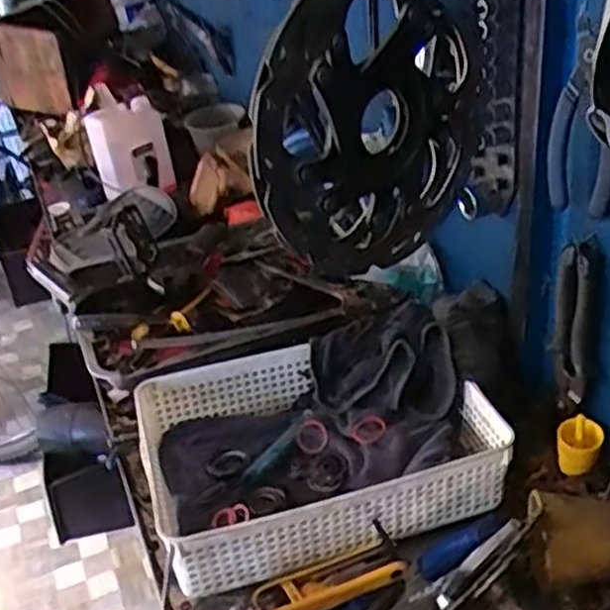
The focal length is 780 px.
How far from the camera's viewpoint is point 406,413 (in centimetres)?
77.4

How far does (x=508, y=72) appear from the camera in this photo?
68.2 centimetres

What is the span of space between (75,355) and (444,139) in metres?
0.844

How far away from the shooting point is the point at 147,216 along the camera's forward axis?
1.107m

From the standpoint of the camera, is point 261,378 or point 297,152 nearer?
point 297,152

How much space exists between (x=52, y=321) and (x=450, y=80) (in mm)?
2493

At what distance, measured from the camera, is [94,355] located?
88.8 centimetres

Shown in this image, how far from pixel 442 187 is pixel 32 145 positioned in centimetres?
135.1

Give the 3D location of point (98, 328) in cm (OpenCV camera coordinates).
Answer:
(-23.7, 2.7, 91.4)

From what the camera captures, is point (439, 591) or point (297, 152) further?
point (439, 591)

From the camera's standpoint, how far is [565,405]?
738mm

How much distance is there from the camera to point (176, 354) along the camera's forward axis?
0.865 metres

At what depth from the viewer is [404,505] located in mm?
676

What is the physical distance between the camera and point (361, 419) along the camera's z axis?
0.787 meters

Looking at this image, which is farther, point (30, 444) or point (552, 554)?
point (30, 444)

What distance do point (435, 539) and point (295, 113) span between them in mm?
477

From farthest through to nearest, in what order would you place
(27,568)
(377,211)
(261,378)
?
(27,568) > (261,378) > (377,211)

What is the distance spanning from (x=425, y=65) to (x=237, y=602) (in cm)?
45.3

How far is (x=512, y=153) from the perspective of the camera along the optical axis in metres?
0.718

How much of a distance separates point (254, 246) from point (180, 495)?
0.333 m

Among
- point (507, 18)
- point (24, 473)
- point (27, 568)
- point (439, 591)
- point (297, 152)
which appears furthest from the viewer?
point (24, 473)

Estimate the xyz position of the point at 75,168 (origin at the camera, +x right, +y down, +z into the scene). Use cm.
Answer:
(-42.2, -25.0, 148.1)

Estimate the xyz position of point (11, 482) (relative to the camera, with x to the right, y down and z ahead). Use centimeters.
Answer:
(-76.2, 46.4, 205.6)
